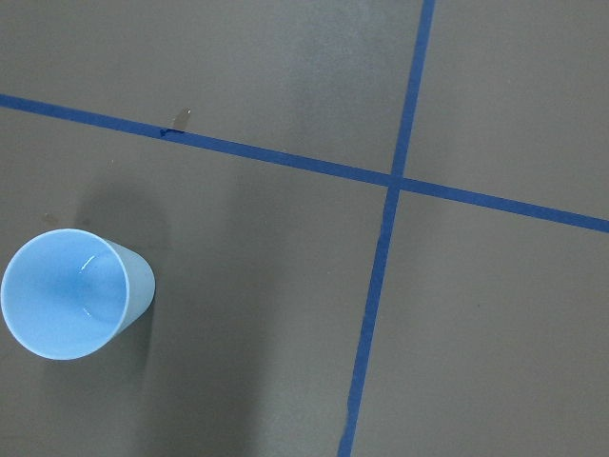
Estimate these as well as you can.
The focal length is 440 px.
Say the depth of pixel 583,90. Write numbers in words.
fourteen inches
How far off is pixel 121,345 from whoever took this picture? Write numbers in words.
thirteen inches
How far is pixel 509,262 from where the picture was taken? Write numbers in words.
fourteen inches
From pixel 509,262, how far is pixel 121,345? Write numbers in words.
twelve inches
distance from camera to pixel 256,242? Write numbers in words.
fourteen inches
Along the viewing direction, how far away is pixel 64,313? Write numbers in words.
twelve inches
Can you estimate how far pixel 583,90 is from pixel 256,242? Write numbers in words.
twelve inches
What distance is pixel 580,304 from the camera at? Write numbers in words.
fourteen inches
